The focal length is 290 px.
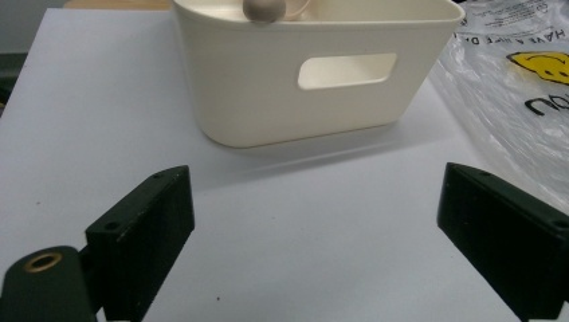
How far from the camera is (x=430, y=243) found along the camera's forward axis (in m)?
0.180

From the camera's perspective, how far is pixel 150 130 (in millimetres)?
216

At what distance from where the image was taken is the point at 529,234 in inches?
2.51

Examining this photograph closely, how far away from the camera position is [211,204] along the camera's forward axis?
18.0 cm

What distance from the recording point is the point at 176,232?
8.4cm

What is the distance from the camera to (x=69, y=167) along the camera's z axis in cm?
18.5

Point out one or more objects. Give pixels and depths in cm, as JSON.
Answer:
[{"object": "bin", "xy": [316, 74], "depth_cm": 29.6}]

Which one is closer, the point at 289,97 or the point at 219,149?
the point at 289,97

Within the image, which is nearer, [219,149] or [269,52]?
[269,52]

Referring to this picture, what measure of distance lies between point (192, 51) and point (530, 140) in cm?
30.3

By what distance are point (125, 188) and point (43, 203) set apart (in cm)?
4.3

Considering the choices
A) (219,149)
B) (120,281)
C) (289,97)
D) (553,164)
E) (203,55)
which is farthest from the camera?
(553,164)

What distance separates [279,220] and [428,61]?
154mm

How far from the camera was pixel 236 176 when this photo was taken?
19.7 cm

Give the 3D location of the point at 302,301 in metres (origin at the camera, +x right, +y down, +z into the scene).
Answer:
(0.010, 0.072, 0.147)

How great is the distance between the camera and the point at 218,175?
196 mm

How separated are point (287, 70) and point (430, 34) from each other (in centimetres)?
9.8

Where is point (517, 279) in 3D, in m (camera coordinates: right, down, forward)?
(0.055, 0.028, 0.068)
